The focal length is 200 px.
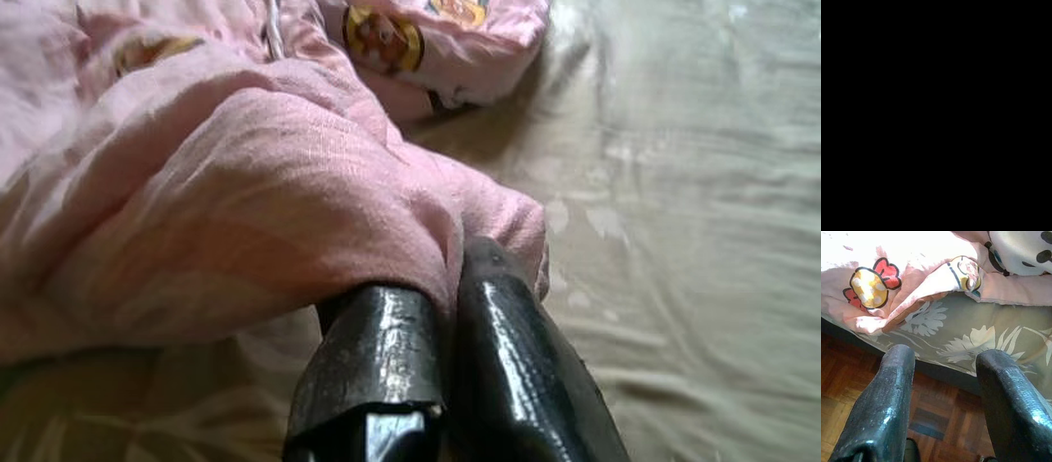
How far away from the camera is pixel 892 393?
61 millimetres

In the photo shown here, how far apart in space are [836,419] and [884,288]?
1.812 ft

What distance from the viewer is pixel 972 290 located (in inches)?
11.08

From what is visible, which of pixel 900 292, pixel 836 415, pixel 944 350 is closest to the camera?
pixel 900 292

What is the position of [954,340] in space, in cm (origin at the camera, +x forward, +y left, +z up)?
(37.1, -3.3, 1.1)

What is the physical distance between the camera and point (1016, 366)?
77mm

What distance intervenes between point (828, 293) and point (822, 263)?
4.9 centimetres

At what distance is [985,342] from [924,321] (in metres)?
0.119

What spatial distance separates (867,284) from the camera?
315 millimetres

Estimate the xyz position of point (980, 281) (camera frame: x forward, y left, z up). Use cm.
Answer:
(30.1, -6.9, 10.1)

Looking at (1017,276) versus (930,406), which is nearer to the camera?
(1017,276)

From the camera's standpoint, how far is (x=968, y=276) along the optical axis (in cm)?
25.3

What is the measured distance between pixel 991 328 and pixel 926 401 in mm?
462

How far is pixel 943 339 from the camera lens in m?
0.376

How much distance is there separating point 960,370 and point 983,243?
29.6 centimetres

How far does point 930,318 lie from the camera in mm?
350

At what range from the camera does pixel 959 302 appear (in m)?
0.337

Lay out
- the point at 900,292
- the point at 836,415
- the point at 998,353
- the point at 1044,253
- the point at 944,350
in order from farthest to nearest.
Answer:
the point at 836,415, the point at 944,350, the point at 900,292, the point at 1044,253, the point at 998,353

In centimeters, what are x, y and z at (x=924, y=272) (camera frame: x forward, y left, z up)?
(27.6, 1.7, 10.5)

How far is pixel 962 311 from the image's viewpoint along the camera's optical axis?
1.126ft

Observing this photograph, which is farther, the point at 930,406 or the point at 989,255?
the point at 930,406

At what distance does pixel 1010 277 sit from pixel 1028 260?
0.201 ft

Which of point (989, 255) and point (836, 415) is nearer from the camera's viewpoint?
point (989, 255)
